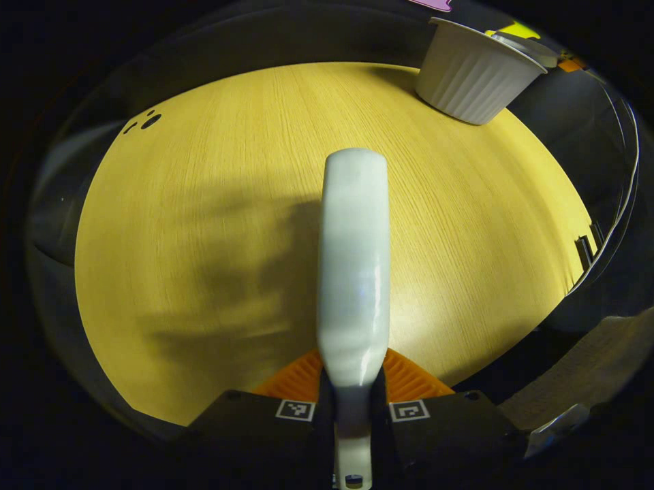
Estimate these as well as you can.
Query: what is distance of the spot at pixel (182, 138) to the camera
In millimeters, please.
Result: 231
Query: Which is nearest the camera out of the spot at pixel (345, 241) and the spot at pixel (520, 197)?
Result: spot at pixel (345, 241)
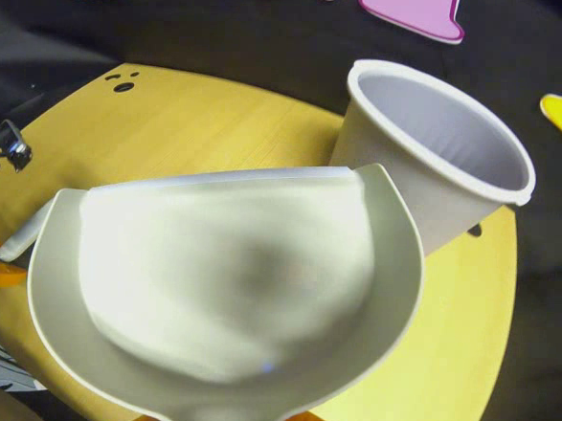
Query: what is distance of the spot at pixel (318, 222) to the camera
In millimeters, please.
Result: 186
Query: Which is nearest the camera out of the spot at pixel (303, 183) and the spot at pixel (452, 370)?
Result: spot at pixel (303, 183)
